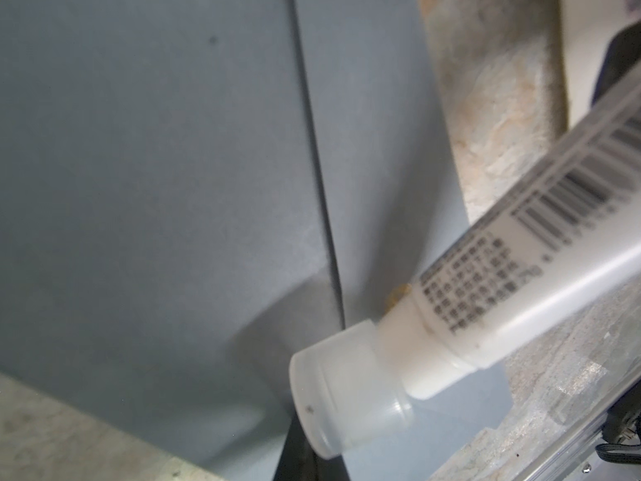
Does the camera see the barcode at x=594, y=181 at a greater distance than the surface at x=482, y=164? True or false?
False.
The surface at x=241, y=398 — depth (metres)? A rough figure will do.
I'd say 0.08 m.
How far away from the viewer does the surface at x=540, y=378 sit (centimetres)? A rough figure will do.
The depth is 18 cm.
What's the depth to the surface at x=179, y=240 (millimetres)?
I'd estimate 59 mm.
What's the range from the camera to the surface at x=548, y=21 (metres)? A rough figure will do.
I'd estimate 0.08 m.
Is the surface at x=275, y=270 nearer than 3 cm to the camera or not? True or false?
False.
